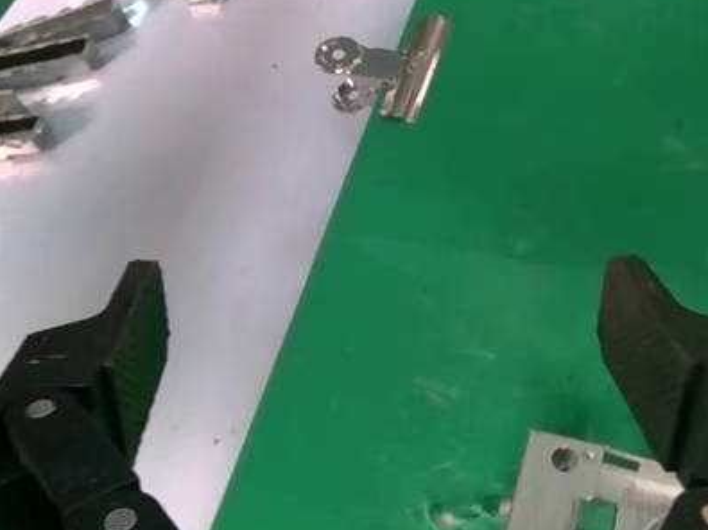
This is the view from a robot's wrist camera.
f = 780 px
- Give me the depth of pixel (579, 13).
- Pixel (579, 13) sits about 384 millimetres away.
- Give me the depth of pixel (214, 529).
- Pixel (214, 529) sits about 284 millimetres away.
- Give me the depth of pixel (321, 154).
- Pixel (321, 154) sits about 512 millimetres away.
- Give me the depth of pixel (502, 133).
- Pixel (502, 133) sits about 354 millimetres away.
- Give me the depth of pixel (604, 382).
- Pixel (604, 382) sits about 280 millimetres away.
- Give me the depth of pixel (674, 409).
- Pixel (674, 409) sits about 129 millimetres away.
